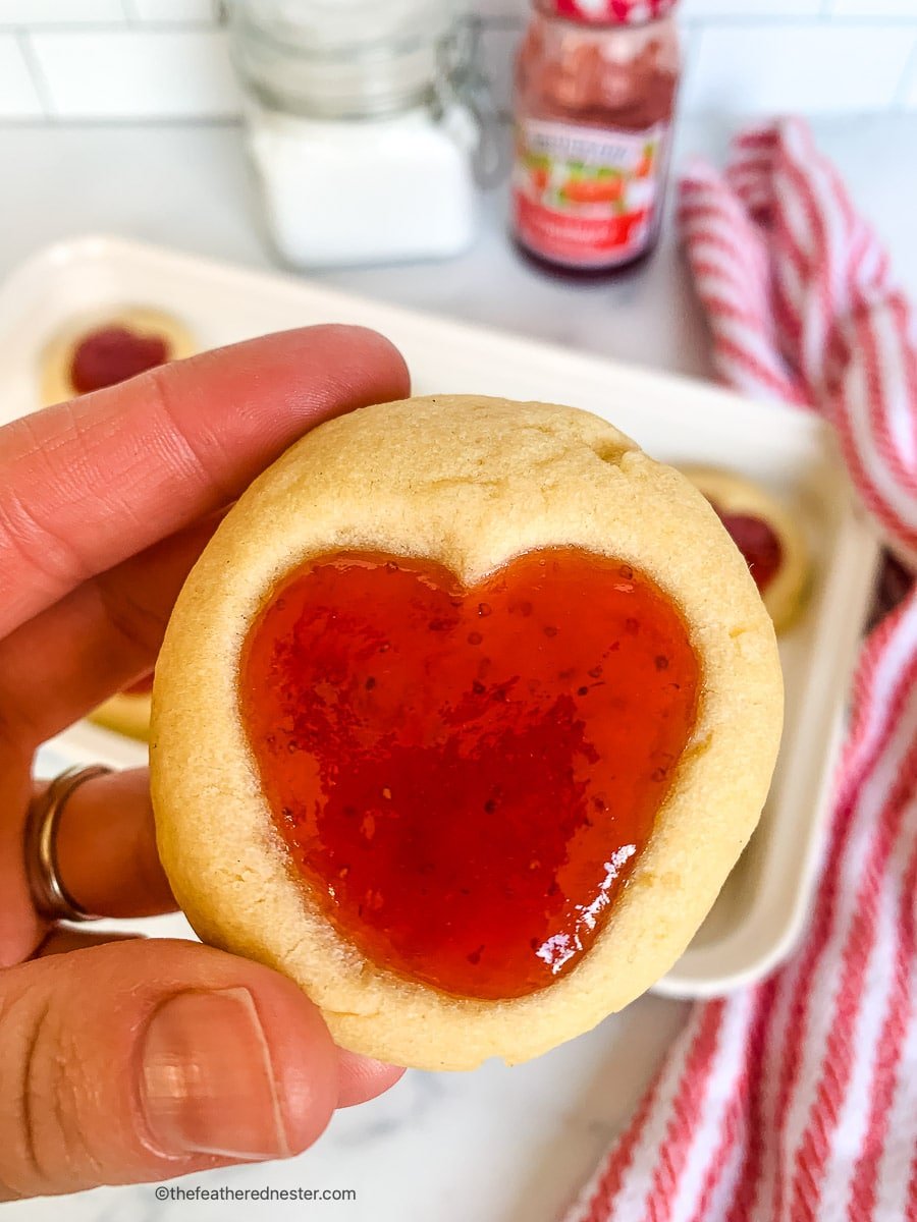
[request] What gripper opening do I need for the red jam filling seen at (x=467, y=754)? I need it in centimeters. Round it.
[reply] About 4 cm
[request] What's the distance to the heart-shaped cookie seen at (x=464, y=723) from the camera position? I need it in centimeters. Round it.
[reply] About 15 cm
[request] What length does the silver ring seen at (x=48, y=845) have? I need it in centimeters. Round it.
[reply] About 2 cm
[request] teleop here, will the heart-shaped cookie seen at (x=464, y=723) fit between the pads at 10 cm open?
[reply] Yes
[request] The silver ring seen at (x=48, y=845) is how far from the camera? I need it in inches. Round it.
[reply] About 8 in
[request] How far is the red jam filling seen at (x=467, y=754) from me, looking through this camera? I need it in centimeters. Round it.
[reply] About 15 cm
